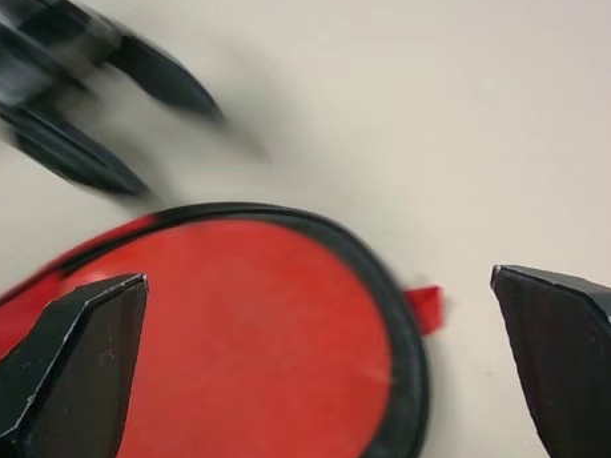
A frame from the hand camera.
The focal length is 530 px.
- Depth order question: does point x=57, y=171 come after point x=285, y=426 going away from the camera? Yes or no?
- Yes
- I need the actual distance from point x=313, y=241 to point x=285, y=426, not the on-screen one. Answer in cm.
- 9.2 centimeters
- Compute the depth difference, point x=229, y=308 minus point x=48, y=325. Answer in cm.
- 17.6 centimeters
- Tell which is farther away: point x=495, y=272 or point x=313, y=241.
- Point x=313, y=241
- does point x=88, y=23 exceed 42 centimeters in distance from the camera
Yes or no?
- No
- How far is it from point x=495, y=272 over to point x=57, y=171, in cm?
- 22.7 centimeters
